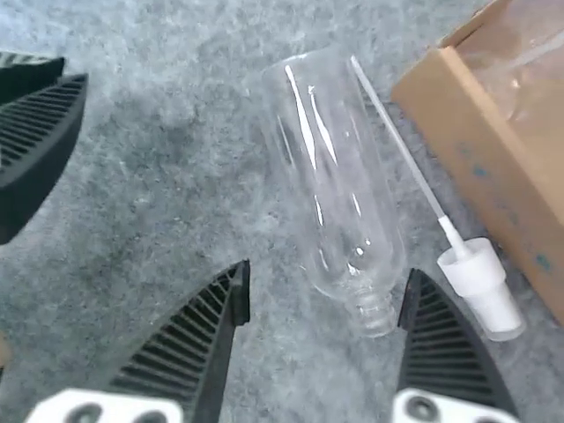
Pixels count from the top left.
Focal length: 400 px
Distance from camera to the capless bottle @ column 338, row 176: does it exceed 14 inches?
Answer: No.
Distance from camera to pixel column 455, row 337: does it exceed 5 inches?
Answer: No.
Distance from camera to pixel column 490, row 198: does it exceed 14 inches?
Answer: No.
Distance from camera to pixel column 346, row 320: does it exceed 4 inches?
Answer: Yes.
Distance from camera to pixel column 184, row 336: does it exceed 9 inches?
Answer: No.
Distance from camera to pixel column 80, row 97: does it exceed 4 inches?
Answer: Yes.
